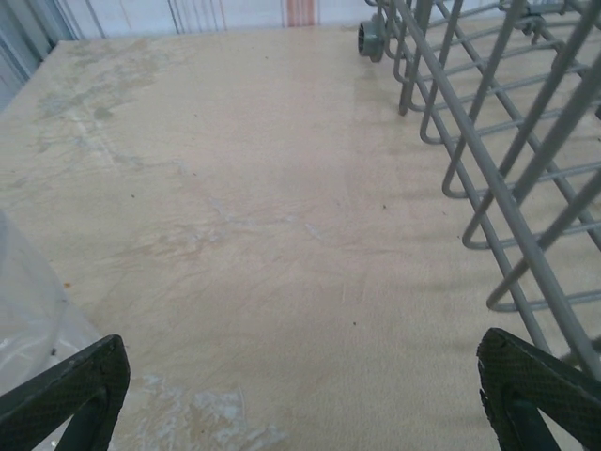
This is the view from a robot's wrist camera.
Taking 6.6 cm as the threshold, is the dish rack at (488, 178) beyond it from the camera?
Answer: yep
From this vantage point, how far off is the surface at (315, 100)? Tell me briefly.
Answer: Maybe 29.1 cm.
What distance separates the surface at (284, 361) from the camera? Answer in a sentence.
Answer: That's 16.7 cm.
